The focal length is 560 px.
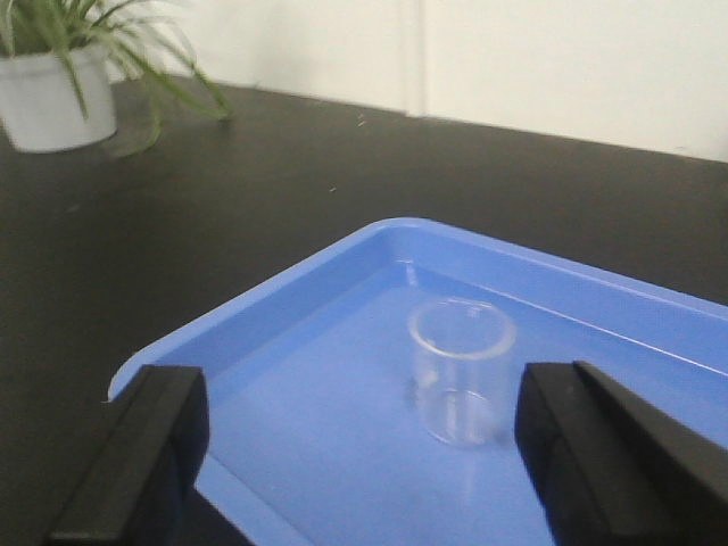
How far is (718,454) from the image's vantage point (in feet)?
0.252

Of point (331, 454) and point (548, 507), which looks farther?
point (331, 454)

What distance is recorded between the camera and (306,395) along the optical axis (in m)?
0.313

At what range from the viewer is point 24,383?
0.337 meters

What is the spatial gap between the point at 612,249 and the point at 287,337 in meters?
0.263

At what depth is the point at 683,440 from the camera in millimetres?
81

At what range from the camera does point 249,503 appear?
23.0 centimetres

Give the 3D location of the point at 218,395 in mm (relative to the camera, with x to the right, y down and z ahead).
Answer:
(-81, 78, 316)

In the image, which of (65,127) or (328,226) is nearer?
(328,226)

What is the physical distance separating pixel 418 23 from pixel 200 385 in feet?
2.476

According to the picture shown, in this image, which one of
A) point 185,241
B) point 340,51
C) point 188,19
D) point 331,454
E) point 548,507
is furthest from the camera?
point 188,19

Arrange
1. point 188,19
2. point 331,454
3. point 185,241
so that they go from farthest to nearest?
1. point 188,19
2. point 185,241
3. point 331,454

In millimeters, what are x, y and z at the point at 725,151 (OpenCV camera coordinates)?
(373, -109, 582)

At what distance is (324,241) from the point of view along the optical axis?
47.4 cm

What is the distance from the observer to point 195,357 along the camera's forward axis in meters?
0.316

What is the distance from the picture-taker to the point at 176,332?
32.1 centimetres

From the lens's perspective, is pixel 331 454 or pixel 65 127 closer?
pixel 331 454

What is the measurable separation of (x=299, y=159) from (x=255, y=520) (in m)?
0.500

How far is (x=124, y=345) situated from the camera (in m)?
0.363

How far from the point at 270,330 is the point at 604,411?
27.6cm

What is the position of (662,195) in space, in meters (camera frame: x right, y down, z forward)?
(0.282, -0.059, 0.532)

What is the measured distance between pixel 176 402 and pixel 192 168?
60.4cm

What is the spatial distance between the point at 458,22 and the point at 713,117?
0.323 meters
